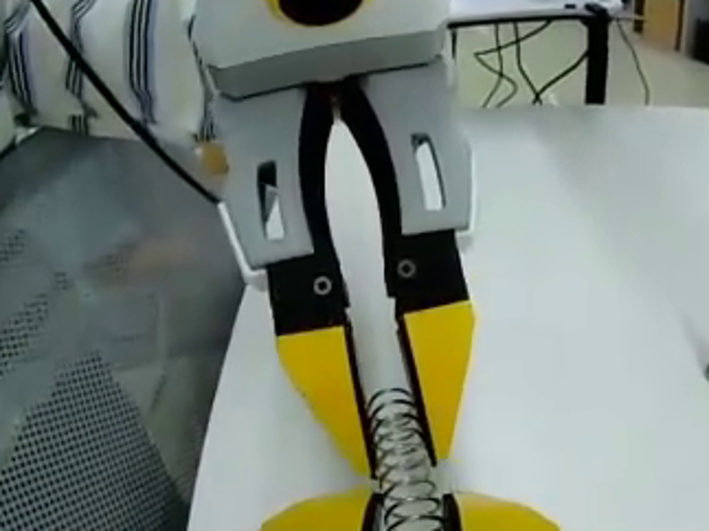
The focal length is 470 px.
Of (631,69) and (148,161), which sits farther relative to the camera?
(631,69)

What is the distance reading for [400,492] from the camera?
0.387 feet

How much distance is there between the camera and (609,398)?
0.21 metres

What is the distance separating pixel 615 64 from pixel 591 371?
4059mm

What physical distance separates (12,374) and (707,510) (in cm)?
34.3

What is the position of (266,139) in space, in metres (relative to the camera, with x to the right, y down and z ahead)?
(-0.029, -0.041, 0.145)

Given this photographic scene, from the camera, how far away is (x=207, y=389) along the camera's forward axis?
28.9cm

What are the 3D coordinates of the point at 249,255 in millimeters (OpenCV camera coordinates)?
(-32, -3, 138)

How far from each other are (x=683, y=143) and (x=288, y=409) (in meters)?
0.50

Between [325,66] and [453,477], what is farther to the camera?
[453,477]

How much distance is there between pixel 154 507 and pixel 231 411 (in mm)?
73

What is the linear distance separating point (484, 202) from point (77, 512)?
0.36 m

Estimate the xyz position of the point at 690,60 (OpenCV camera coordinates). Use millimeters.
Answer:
(3282, -2156, 3439)

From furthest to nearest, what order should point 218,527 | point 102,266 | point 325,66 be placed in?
point 102,266, point 218,527, point 325,66

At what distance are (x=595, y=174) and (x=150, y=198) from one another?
0.38 metres

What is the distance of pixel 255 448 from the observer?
0.22 metres

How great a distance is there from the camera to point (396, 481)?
120 millimetres

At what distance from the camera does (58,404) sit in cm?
20.0

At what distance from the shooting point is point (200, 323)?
0.31 metres

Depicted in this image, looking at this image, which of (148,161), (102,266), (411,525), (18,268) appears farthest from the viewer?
(148,161)

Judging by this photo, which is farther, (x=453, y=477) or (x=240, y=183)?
(x=453, y=477)

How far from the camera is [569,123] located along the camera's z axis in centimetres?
48.6

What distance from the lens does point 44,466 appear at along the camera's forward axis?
17.3 centimetres
